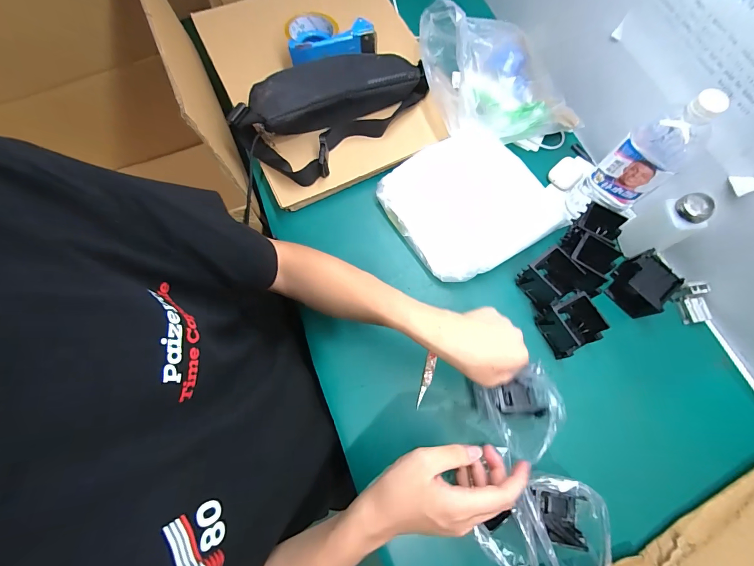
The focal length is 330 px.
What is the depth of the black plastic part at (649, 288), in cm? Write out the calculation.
Edges: (664, 262), (620, 308)
Actual span ≈ 9.6 cm
Span in the image = √((664 − 620)² + (308 − 262)²) = 64 px
Distance = focal length × actual span ÷ span in the image = 330 × 9.6 ÷ 64 = 49.5 cm
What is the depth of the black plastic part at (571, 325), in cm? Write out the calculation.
Edges: (545, 339), (596, 308)
Actual span ≈ 8.7 cm
Span in the image = √((596 − 545)² + (339 − 308)²) = 60 px
Distance = focal length × actual span ÷ span in the image = 330 × 8.7 ÷ 60 = 47.8 cm
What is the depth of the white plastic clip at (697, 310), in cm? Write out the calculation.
Edges: (679, 310), (709, 310)
Actual span ≈ 4.6 cm
Span in the image = 709 − 679 = 30 px
Distance = focal length × actual span ÷ span in the image = 330 × 4.6 ÷ 30 = 50.6 cm
